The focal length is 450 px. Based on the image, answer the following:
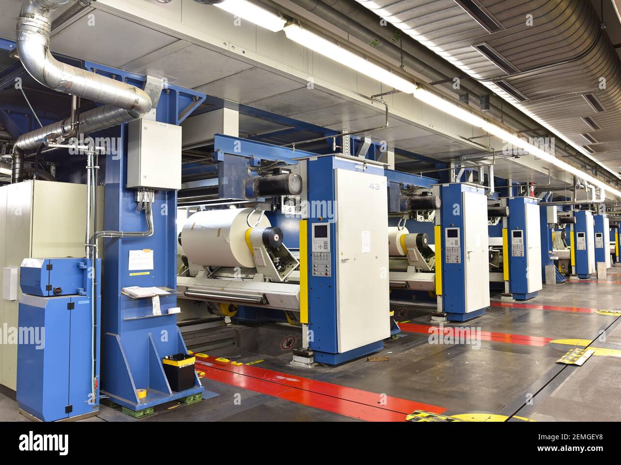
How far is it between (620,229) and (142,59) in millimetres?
28173

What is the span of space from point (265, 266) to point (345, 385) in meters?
2.42

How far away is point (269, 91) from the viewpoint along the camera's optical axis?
5172 millimetres

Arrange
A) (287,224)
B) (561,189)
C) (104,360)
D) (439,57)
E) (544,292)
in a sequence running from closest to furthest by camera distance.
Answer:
(104,360), (439,57), (287,224), (544,292), (561,189)

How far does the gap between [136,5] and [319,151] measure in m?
6.02

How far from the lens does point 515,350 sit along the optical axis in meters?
6.27

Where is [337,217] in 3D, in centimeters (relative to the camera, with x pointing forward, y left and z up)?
(546, -33, 18)

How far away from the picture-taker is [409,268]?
9467 mm

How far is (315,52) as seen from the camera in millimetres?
4953

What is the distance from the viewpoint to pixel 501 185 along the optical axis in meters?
13.9

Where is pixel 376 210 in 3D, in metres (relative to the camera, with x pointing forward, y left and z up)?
(6.10, -0.90, 0.30)

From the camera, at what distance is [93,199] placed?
174 inches

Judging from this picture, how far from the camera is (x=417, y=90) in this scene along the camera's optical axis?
4.79m

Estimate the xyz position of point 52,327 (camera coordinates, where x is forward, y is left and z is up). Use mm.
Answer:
(3778, 2156, -796)

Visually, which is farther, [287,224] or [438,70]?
[287,224]

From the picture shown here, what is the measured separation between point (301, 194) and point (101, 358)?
2922mm

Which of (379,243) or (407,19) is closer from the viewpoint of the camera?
(407,19)

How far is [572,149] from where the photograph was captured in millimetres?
10353

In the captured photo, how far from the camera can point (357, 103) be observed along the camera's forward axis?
5632 millimetres

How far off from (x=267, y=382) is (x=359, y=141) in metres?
4.15

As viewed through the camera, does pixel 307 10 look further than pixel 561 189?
No

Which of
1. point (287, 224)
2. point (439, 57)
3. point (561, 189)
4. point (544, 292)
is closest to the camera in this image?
point (439, 57)

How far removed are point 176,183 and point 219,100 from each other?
1425 millimetres
